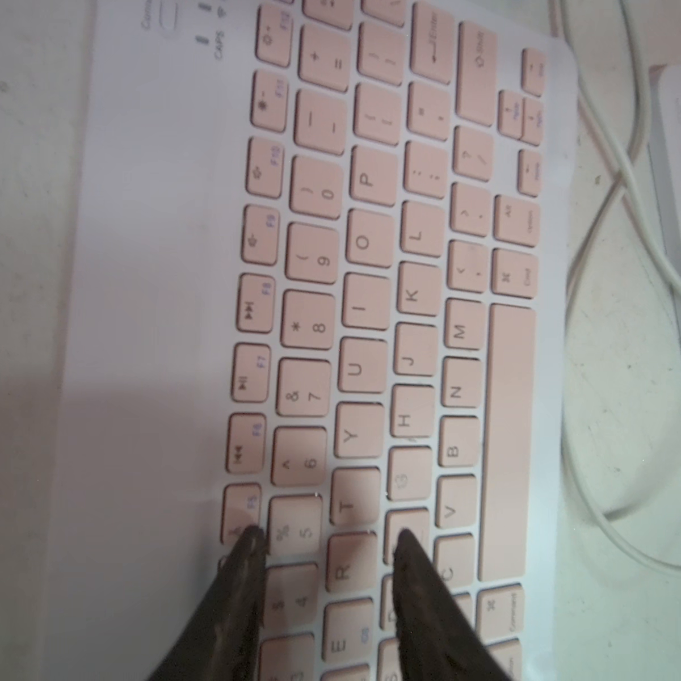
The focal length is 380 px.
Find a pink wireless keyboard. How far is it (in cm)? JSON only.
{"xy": [372, 247], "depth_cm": 10.2}
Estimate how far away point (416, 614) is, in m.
0.072
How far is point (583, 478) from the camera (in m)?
0.126
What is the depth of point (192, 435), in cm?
8.7
